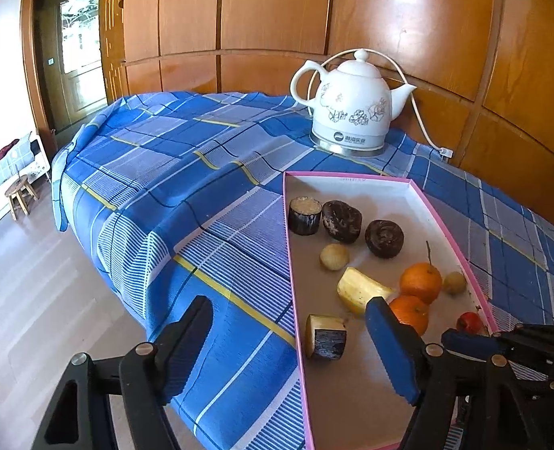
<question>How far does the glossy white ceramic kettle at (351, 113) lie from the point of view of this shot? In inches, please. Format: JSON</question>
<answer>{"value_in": 14.6}</answer>
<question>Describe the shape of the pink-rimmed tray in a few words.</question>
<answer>Rectangular with raised sides</answer>
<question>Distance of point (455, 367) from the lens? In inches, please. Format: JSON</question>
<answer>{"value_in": 2.3}</answer>
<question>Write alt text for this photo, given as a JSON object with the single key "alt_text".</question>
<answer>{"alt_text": "A tray of assorted food pieces and a white kettle on a table with a blue plaid cloth, with black gripper fingers in the foreground."}</answer>
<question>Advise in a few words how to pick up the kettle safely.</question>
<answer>Grip the handle, keep it upright</answer>
